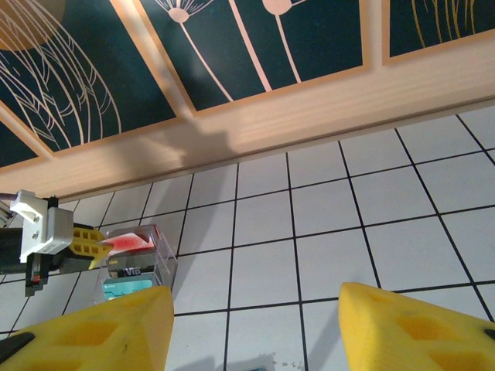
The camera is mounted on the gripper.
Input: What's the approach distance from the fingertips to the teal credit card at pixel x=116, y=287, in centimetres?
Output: Roughly 26.5 centimetres.
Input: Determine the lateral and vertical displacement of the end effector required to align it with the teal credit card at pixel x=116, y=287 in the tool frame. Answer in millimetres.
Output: To line the gripper up with the teal credit card at pixel x=116, y=287 in its own frame, it should move 195 millimetres to the left and 257 millimetres down.
